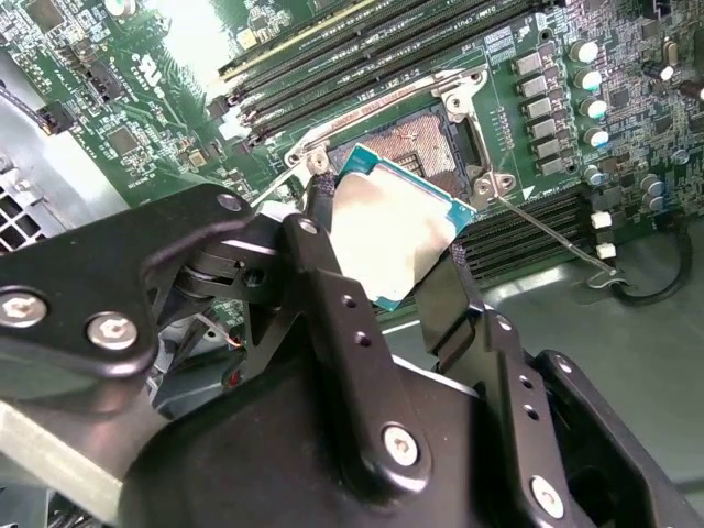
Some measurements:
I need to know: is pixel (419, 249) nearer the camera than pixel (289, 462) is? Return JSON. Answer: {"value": false}
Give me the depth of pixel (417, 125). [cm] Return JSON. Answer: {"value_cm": 20.6}
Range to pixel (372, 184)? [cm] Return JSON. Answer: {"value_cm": 14.0}
